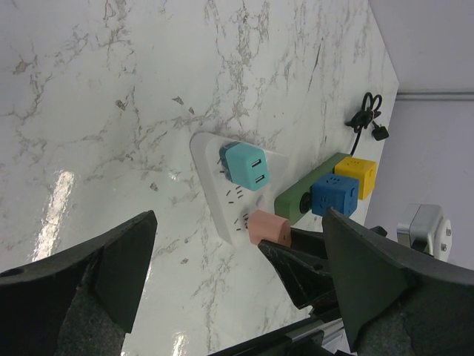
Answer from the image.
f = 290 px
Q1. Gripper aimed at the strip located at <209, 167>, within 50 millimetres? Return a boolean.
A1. false

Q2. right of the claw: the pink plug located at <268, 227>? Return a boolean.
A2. true

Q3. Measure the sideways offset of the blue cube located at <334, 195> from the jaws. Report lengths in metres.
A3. right by 0.151 metres

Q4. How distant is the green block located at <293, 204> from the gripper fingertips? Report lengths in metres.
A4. 0.324 metres

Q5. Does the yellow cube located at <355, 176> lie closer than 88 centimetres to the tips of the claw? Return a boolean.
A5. true

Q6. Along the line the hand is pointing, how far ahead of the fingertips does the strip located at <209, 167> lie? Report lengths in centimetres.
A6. 12.6 centimetres

